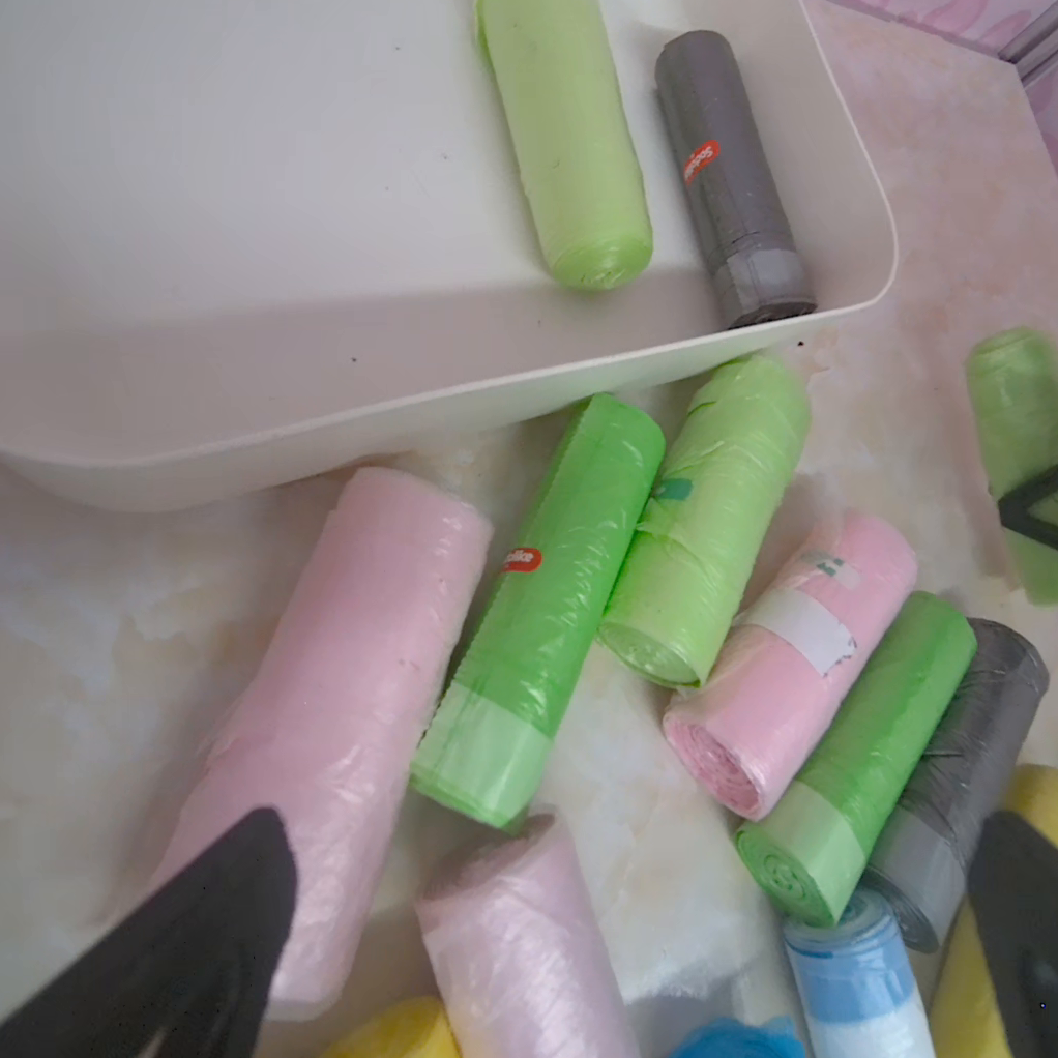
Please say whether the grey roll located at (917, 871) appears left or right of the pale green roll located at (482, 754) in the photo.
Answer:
right
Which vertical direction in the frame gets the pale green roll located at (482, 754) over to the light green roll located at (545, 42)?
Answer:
up
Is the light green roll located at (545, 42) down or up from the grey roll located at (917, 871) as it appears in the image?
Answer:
up
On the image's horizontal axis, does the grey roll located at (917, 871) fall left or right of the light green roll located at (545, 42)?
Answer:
right
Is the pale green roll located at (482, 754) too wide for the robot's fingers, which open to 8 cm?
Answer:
nope
